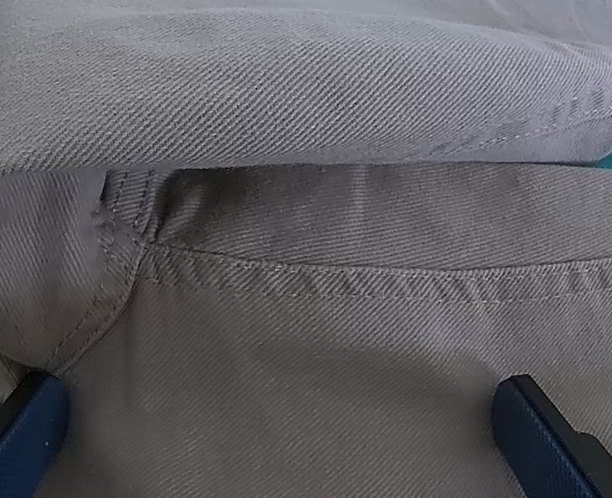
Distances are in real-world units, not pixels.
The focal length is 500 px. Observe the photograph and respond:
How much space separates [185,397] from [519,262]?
0.248 feet

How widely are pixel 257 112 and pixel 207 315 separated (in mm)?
40

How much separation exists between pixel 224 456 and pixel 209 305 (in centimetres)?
2.9

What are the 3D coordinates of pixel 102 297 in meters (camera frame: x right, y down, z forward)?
(-0.039, 0.009, 0.091)

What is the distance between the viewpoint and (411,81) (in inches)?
3.30

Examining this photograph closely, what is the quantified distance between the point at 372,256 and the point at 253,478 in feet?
0.161

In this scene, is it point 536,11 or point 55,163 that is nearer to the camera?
point 55,163

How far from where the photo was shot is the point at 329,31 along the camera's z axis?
8.4 cm

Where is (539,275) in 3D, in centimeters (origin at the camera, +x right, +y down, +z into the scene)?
(5.2, 0.6, 10.4)

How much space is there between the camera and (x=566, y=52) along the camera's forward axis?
0.102m

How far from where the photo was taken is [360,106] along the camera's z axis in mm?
81

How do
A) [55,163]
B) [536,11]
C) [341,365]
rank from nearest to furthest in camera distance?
[55,163], [341,365], [536,11]

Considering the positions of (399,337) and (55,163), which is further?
(399,337)

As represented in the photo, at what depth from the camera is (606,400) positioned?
93mm

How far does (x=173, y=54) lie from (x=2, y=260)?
0.045 meters

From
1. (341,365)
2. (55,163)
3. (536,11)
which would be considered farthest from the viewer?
(536,11)

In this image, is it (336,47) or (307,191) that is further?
(307,191)

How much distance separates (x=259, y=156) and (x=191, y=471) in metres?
0.056

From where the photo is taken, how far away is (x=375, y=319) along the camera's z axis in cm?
9.5

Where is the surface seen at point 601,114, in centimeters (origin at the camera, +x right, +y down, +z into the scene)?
(7.5, -3.3, 10.8)

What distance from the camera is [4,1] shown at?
0.290 ft

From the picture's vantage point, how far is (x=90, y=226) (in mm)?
86

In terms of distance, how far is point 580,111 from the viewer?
0.104m
